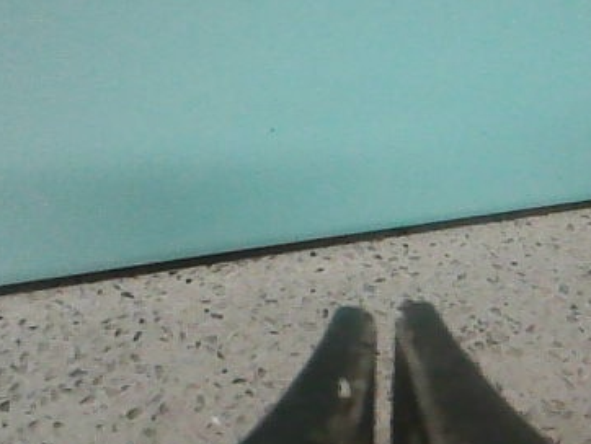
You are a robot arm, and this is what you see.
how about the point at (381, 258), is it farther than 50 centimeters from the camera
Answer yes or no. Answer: No
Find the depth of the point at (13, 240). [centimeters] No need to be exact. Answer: 18 centimeters
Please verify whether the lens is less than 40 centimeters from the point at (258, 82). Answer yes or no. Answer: Yes
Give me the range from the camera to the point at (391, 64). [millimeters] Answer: 170 millimeters
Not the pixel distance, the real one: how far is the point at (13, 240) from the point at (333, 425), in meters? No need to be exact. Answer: 0.12 meters
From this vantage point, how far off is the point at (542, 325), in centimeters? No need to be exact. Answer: 19 centimeters
